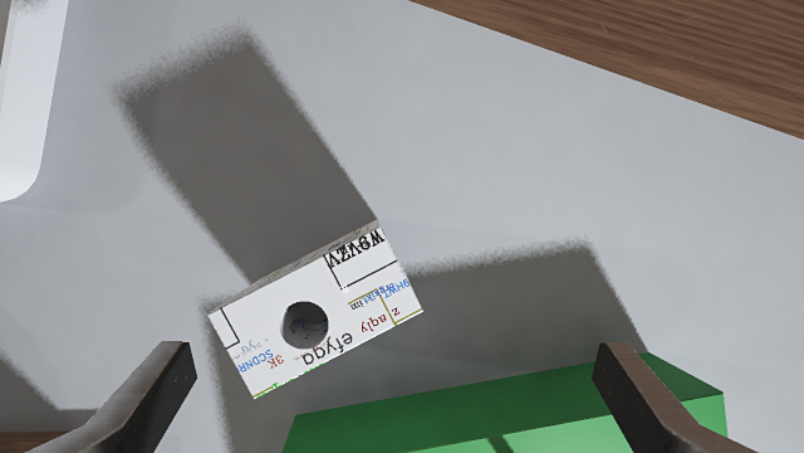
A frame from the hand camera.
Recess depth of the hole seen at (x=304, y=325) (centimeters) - 3.0 cm
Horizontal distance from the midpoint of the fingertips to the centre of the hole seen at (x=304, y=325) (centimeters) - 2.8 cm
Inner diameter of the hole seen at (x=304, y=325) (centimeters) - 1.6 cm
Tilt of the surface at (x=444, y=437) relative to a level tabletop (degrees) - 89 degrees
